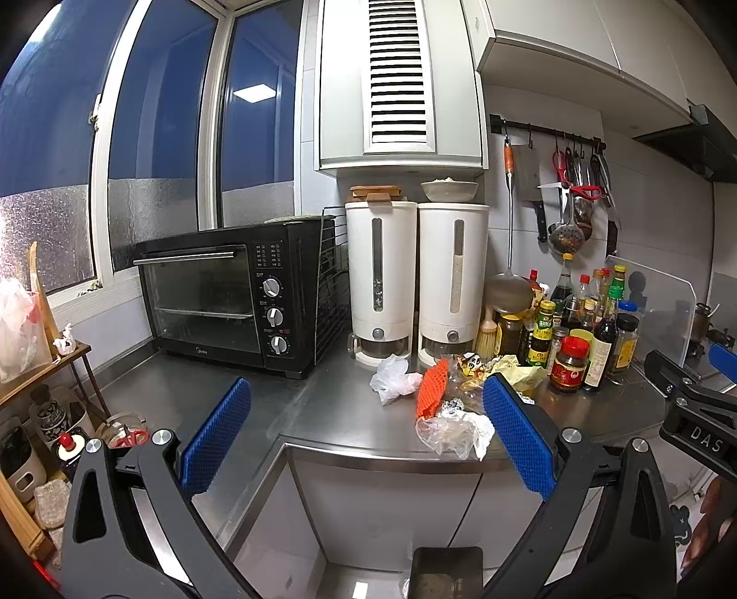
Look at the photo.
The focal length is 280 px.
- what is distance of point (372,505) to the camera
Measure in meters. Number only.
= 0.491
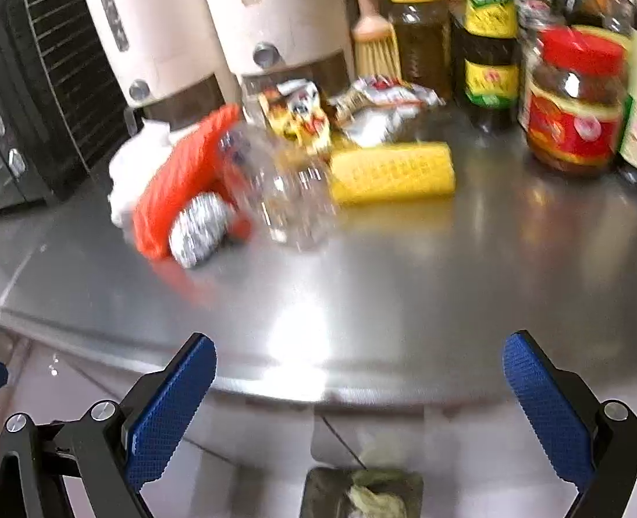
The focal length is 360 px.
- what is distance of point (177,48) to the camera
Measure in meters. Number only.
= 0.349
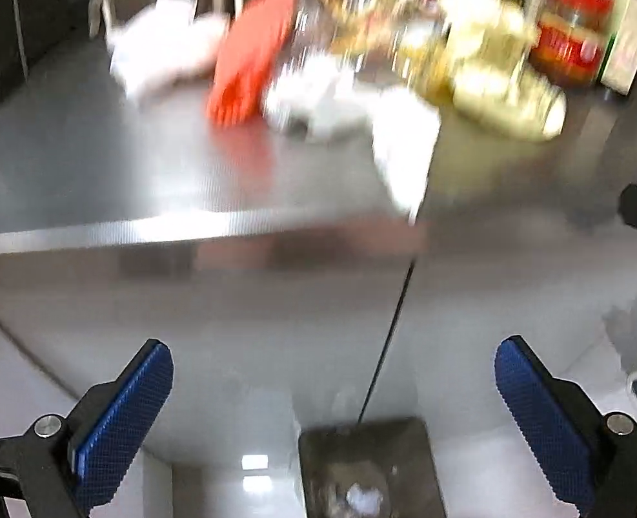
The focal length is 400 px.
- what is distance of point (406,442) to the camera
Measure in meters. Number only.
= 0.541
